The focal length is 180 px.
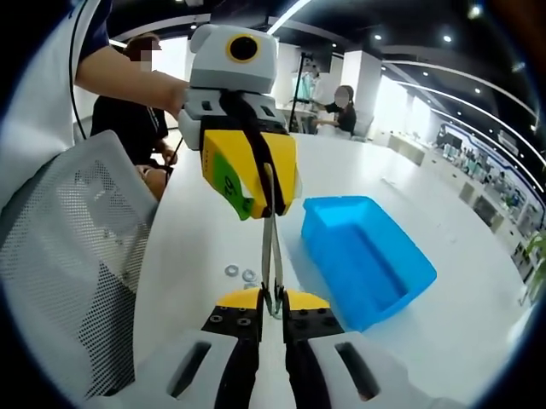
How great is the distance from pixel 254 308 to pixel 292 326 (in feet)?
0.081

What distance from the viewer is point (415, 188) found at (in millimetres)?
483

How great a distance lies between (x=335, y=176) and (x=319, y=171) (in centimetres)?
4.4

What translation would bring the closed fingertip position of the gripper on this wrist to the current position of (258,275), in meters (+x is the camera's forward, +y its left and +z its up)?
(0.063, 0.022, -0.012)

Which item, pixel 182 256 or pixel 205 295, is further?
pixel 182 256

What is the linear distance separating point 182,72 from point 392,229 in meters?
3.794

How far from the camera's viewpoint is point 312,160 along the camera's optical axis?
51.0 cm

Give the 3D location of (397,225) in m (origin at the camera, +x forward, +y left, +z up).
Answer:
(0.204, -0.168, -0.023)

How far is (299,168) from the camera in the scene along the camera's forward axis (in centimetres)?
44.3

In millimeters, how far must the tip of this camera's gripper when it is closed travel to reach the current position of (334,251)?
75

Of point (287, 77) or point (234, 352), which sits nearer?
point (234, 352)

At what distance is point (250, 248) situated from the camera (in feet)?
0.722

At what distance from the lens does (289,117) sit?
6.605 ft

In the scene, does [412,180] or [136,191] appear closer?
[136,191]

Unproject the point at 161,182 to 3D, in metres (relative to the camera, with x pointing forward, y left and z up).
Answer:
(0.595, 0.434, 0.100)

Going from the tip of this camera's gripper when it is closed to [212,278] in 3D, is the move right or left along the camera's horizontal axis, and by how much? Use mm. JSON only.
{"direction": "left", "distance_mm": 71}

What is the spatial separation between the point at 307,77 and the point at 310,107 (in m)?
0.600

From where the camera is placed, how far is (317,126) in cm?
224.1

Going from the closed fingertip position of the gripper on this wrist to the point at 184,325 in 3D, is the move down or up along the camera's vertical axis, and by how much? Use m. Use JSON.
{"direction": "down", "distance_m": 0.048}

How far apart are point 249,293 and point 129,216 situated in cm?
23.6

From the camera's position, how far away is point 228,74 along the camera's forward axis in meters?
0.118

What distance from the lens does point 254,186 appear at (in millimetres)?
80

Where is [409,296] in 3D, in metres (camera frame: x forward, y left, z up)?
(0.119, -0.126, -0.083)

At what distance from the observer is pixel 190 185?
324 mm

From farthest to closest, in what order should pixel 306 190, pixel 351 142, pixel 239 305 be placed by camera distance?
pixel 351 142
pixel 306 190
pixel 239 305

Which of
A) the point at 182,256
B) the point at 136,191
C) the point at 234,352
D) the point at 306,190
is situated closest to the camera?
the point at 234,352

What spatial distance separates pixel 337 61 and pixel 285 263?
4922mm
